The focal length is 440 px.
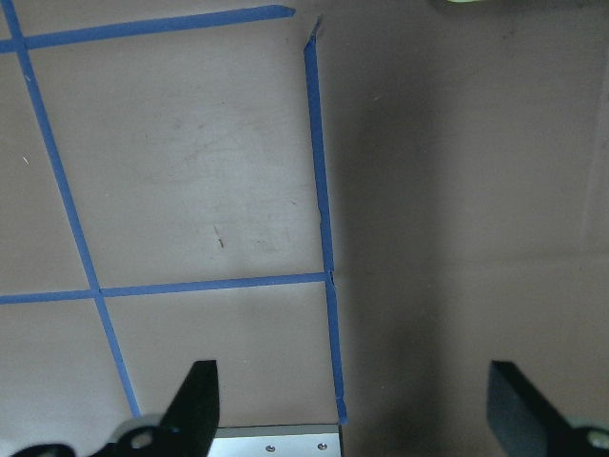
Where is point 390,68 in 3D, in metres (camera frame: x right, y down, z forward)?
(0.069, -0.133, 0.362)

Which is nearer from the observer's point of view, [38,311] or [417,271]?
[417,271]

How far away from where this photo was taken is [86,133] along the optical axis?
15.40 inches

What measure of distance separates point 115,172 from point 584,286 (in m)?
0.457

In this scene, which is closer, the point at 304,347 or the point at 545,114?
the point at 545,114

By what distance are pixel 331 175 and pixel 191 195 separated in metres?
0.130

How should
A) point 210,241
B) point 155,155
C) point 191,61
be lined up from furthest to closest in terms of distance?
1. point 210,241
2. point 155,155
3. point 191,61

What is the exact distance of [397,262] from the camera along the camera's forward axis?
427mm

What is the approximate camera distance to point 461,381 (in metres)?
0.475

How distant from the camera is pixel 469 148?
0.384 meters

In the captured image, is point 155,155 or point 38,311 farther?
point 38,311

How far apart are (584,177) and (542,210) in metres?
0.044

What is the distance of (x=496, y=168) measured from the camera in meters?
0.390

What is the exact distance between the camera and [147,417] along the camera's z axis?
51.2 centimetres

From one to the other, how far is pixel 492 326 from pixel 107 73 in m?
0.431

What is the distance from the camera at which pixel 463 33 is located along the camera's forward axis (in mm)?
351

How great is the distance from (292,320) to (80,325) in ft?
0.743

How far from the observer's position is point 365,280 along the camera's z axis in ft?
1.427

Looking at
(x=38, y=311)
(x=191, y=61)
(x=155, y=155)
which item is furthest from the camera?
(x=38, y=311)

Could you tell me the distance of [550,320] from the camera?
443 mm

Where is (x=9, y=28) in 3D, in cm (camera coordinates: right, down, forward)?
(-24.5, -16.6, 36.0)

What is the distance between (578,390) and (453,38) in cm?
38.9

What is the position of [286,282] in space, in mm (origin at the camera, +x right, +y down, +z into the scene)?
(-20, 52, 438)
